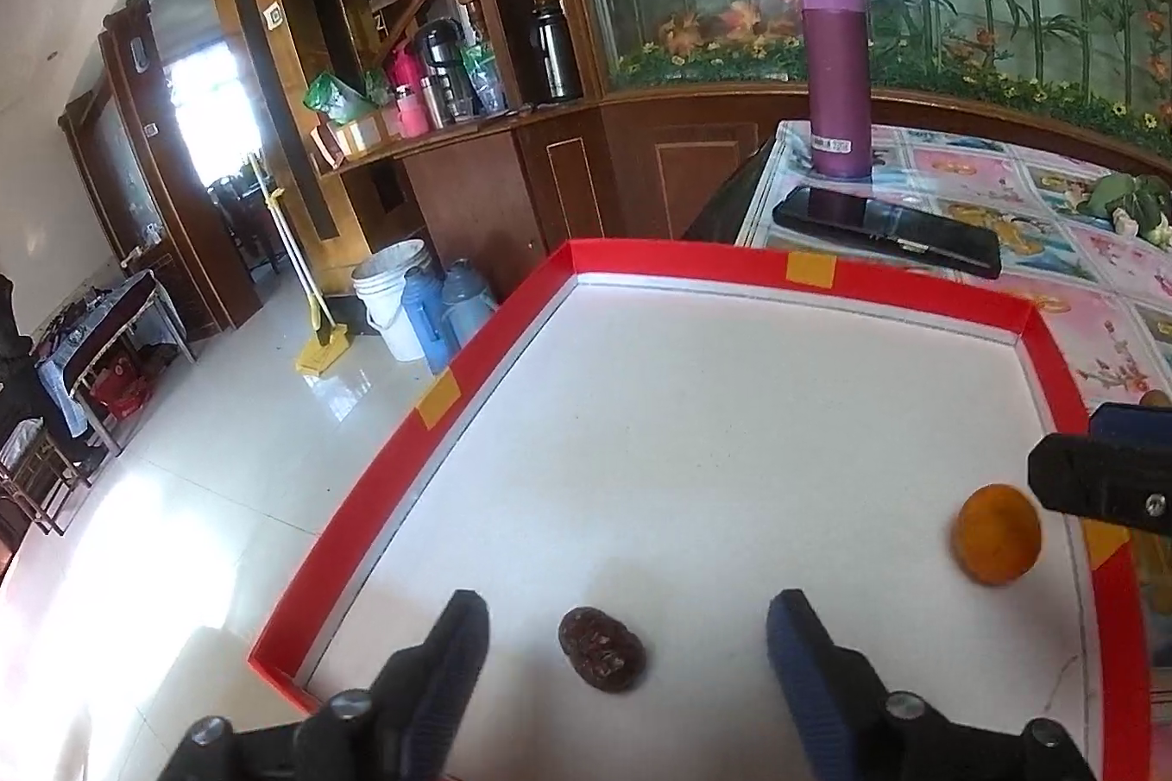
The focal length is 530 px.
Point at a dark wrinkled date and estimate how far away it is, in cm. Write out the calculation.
Position in the image: (601, 647)
Endpoints: (566, 614), (635, 683)
Size in pixels = √((635 − 566)² + (683 − 614)²) = 98 px
Actual size ≈ 2.7 cm
Distance = focal length × actual size / size in pixels = 530 × 2.7 / 98 = 14.6 cm
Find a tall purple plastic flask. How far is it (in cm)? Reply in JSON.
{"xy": [832, 102], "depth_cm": 38.9}
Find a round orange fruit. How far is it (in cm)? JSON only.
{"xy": [995, 538], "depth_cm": 13.4}
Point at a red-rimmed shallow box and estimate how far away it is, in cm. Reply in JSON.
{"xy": [669, 437], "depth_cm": 20.5}
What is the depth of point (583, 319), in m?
0.272
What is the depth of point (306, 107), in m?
1.233
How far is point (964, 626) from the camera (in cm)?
13.6
